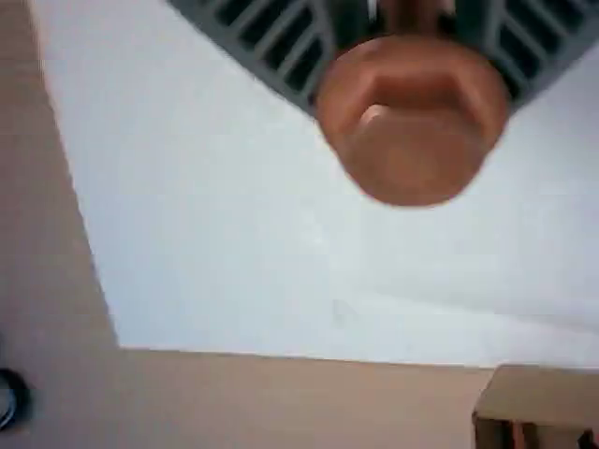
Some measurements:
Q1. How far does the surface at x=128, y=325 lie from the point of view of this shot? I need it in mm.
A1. 295mm

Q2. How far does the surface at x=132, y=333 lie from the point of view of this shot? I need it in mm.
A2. 296mm

